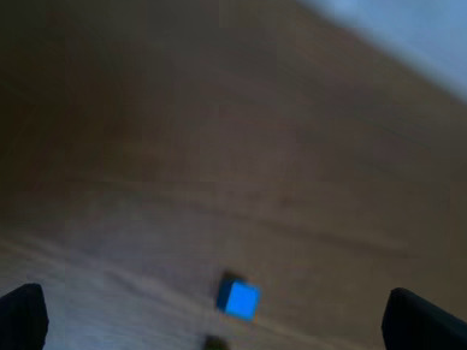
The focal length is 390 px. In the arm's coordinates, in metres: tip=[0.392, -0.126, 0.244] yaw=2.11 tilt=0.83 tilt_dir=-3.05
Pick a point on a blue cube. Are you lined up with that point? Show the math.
Blue cube: at (240, 301)
Going straight down, the gripper lands at: (97, 280)
Error right in the image: about 0.121 m
Error up in the image: about -0.013 m
Image right, in the arm's axes = (cos(yaw), sin(yaw)) = (cos(2.11), sin(2.11)) = (-0.513, 0.858)
Image up, in the arm's axes = (-sin(yaw), cos(yaw)) = (-0.858, -0.513)
Move = error right * image right + error up * image up = 0.121 * (-0.513, 0.858) + (-0.013) * (-0.858, -0.513) = (-0.051, 0.110) m
New position = tip + move = (0.392, -0.126) + (-0.051, 0.110) = (0.341, -0.016) m
Length of the move = sqrt((-0.051)^2 + 0.110^2) = 0.121 m
Lined up (within 0.02 m)? 0.121 >= 0.02, so no
